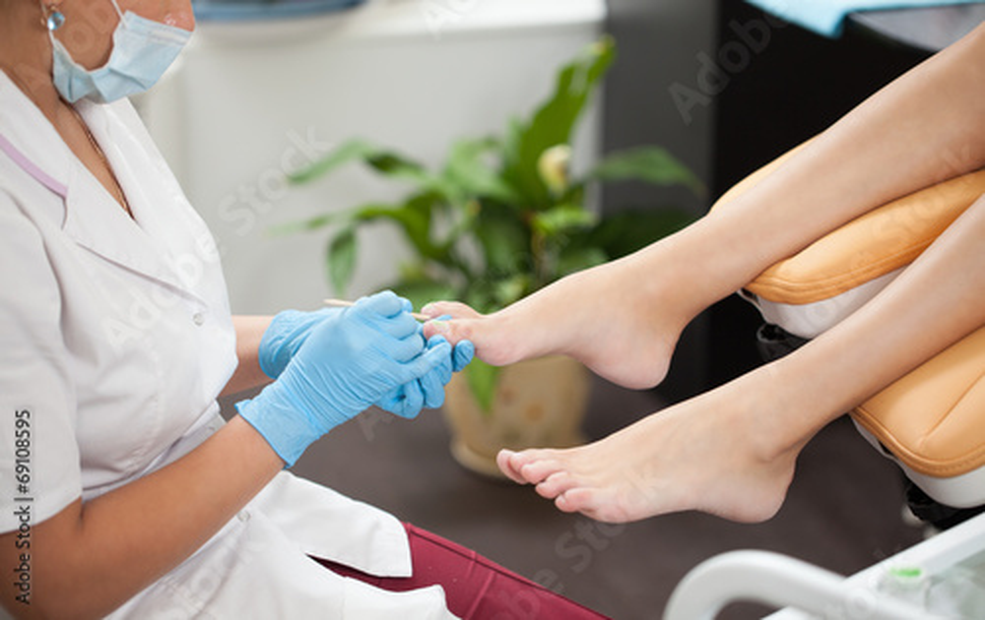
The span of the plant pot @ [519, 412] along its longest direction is 19 centimetres.
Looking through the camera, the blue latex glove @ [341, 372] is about 133 centimetres away.
